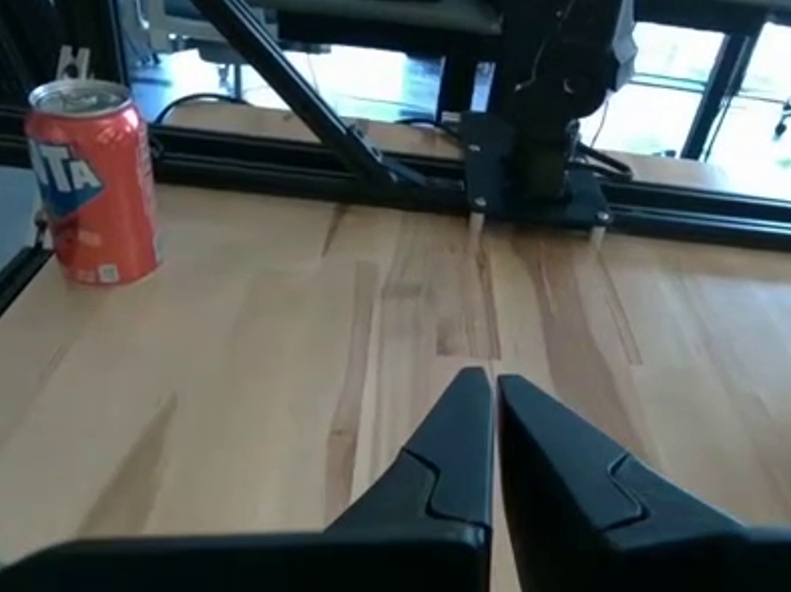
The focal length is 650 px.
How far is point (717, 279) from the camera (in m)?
0.55
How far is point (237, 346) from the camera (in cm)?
41.0
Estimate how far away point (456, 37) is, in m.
0.92
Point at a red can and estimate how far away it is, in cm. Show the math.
Position in the image: (87, 127)
Opposite edges: (76, 79), (117, 283)
Size in pixels = sqrt((117 - 76)**2 + (283 - 79)**2) = 208 px
Actual size ~ 13.0 cm
Depth = focal length * actual size / size in pixels = 650 * 13.0 / 208 = 40.6 cm
